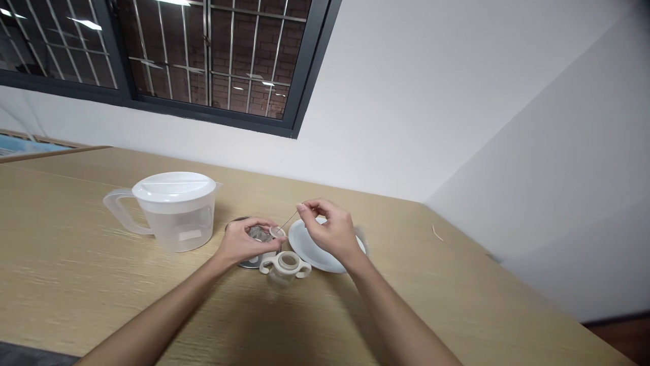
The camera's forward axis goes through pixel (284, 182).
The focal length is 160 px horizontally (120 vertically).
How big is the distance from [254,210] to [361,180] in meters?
0.807

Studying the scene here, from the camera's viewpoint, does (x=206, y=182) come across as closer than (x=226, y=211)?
Yes

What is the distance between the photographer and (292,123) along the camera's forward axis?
766mm

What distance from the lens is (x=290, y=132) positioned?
767 millimetres

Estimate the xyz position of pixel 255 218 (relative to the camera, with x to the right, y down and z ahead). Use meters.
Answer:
(-0.055, 0.089, 0.295)

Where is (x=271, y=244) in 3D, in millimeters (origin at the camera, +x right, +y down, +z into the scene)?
(-22, 137, 265)

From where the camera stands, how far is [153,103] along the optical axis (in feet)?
2.534

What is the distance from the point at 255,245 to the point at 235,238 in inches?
1.47

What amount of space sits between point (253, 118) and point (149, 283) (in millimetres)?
809

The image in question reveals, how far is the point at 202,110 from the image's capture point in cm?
75.2

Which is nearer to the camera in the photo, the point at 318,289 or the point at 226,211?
the point at 318,289

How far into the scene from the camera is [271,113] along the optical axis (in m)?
1.634

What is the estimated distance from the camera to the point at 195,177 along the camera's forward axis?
330 mm

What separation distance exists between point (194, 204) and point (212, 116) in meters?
0.691

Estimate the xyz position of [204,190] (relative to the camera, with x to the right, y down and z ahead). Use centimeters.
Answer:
(-15.6, 2.1, 30.8)

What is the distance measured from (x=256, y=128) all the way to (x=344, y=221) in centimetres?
72.3

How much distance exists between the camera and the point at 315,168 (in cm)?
105.4

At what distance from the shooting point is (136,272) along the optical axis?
317 millimetres

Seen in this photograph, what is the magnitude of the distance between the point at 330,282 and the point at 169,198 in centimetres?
40.9

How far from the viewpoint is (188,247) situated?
38.3 centimetres
